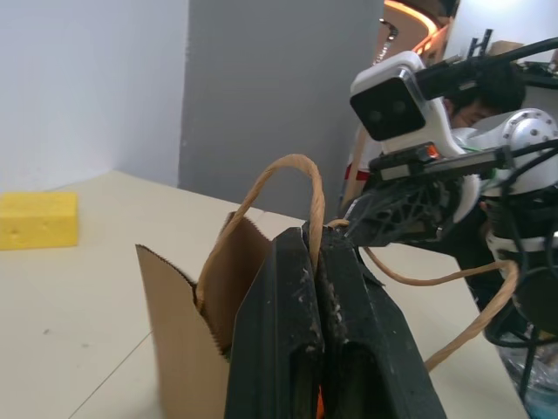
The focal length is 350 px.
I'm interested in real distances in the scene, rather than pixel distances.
The spot at pixel 424,158 and the spot at pixel 486,163 are 3.2 cm apart.
Depth comparison of the spot at pixel 464,202 and the spot at pixel 393,316: the farther is the spot at pixel 464,202.
Along the camera's viewing axis, the spot at pixel 486,163 is 18.5 cm out.
In camera coordinates, the spot at pixel 424,158 has a depth of 20.0 cm.
The scene depth at the spot at pixel 451,168 is 19.4 cm.
The range from the camera to the spot at pixel 396,192 is 20.3 cm.
The Euclidean distance from the spot at pixel 451,168 to the spot at pixel 396,192 measures 3.3 cm.
